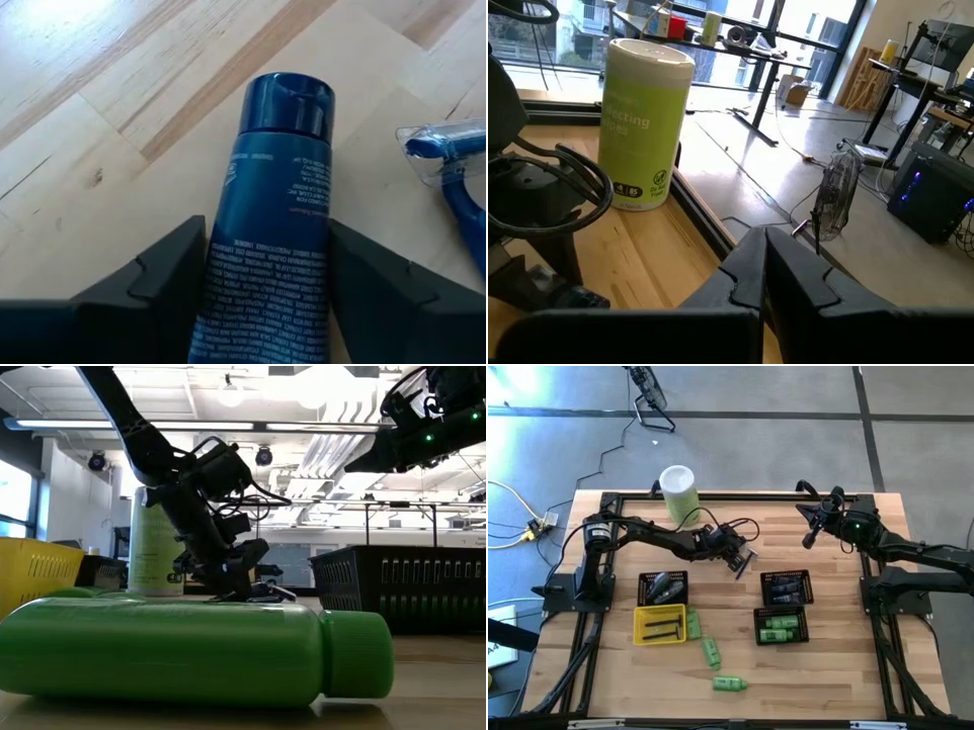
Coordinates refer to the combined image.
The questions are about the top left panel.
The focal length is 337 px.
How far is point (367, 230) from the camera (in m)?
0.110
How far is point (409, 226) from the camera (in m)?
0.111
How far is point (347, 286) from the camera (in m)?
0.083
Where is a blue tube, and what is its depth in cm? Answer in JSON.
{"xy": [270, 215], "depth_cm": 8.7}
